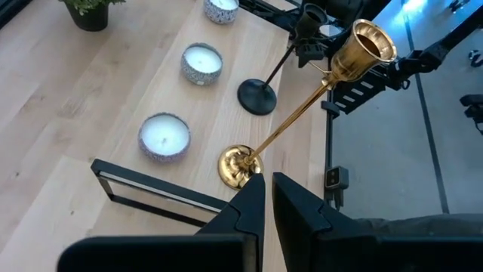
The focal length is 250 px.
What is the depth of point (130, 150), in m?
0.303
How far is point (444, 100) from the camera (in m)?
2.672
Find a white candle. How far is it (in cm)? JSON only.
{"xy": [204, 60], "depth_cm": 36.9}
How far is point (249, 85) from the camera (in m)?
0.403
